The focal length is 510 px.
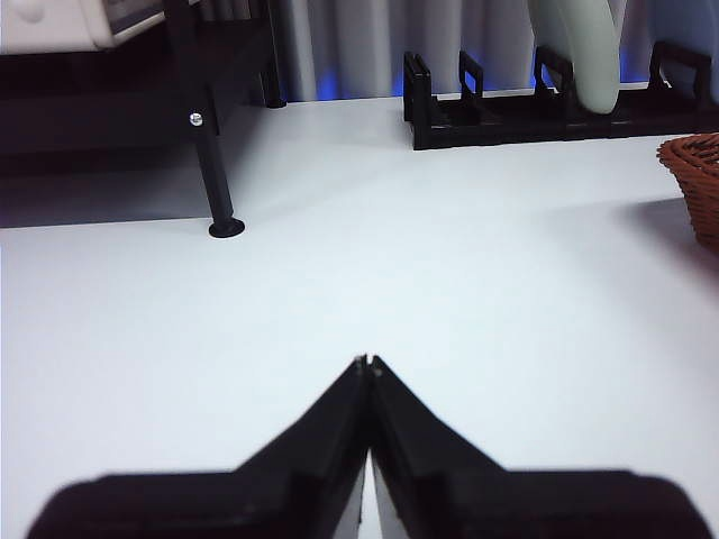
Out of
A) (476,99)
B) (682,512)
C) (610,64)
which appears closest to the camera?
(682,512)

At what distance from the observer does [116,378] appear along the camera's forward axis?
280 millimetres

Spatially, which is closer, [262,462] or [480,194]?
[262,462]

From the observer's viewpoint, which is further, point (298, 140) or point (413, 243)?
point (298, 140)

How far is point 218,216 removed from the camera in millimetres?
399

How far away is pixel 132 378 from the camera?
27.9 centimetres

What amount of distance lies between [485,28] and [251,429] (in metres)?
0.66

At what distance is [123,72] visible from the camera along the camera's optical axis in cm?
39.3

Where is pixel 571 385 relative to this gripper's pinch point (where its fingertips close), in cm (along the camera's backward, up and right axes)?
(-13.1, -3.3, 10.5)

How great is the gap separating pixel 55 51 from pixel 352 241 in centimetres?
23.7

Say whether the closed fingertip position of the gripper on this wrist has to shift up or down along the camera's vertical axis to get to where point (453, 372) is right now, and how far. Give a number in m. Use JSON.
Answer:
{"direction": "down", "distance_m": 0.028}

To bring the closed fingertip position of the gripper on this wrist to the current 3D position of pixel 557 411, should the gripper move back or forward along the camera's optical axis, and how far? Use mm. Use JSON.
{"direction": "forward", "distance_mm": 118}

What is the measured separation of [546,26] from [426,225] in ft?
1.01

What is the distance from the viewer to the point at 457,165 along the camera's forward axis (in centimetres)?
51.0

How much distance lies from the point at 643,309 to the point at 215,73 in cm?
34.0

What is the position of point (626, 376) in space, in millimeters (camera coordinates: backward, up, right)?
(-267, -56, 134)

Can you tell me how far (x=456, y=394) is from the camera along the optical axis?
261 mm

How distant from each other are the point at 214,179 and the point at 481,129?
299 millimetres

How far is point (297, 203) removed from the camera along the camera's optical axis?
0.45 meters

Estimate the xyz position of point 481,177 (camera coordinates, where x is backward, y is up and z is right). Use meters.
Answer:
(-0.482, 0.087, 0.107)

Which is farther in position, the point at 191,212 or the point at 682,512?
the point at 191,212

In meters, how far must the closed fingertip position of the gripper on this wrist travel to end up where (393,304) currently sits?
0.19

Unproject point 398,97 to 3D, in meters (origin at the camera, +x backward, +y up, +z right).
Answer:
(-0.723, 0.245, 0.043)

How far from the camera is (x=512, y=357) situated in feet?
0.93

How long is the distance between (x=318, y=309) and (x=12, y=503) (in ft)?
0.58

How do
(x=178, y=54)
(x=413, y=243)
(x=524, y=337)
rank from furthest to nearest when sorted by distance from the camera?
(x=413, y=243)
(x=178, y=54)
(x=524, y=337)

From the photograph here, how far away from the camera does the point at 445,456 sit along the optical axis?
82 mm
